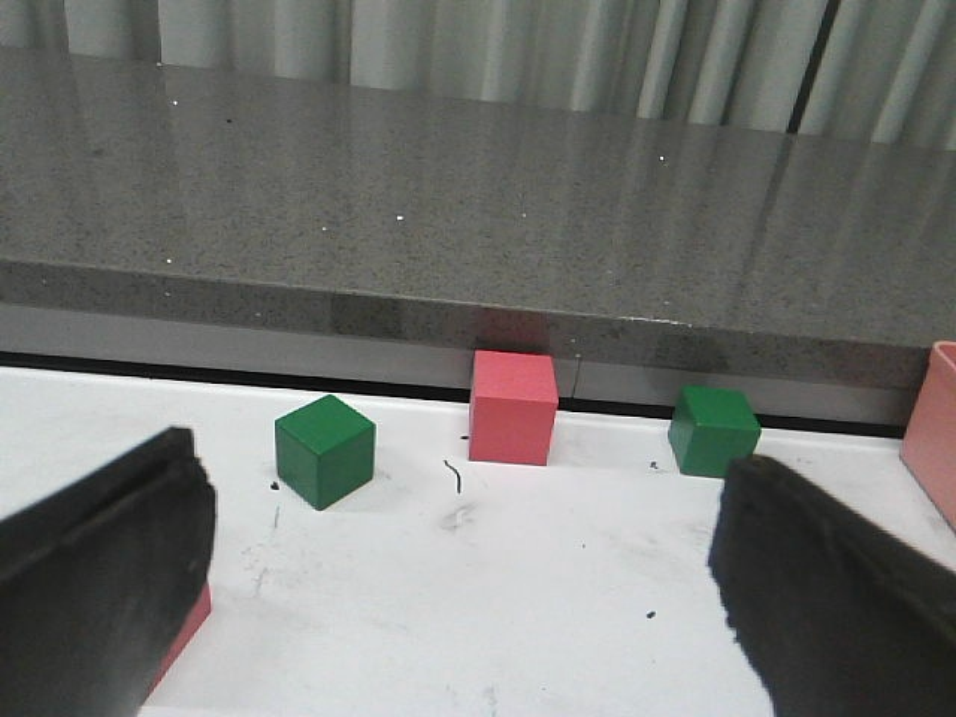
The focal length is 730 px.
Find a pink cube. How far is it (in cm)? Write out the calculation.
Pixel: (513, 384)
Opposite edges: (509, 462), (517, 354)
Apparent size = √((517 - 509)² + (462 - 354)²) = 108 px
Real size ≈ 8.1 cm
Distance = focal length · real size / apparent size = 730 · 8.1 / 108 = 54.8 cm
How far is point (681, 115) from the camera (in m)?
1.138
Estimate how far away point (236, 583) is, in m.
0.430
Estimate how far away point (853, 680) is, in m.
0.077
